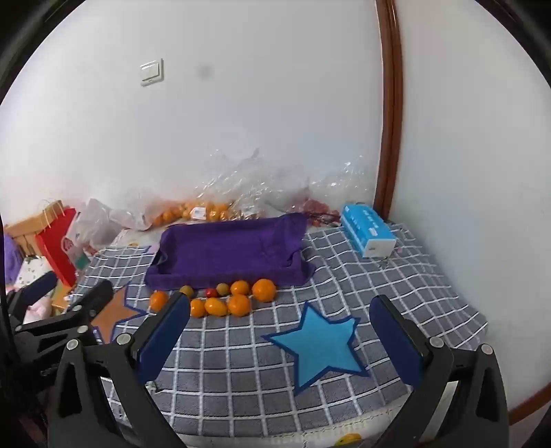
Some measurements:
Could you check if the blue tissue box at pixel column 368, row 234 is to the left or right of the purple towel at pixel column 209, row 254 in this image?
right
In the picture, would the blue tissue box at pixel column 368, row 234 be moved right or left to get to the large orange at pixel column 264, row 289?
left
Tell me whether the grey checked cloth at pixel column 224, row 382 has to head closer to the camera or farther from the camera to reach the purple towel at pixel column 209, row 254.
farther
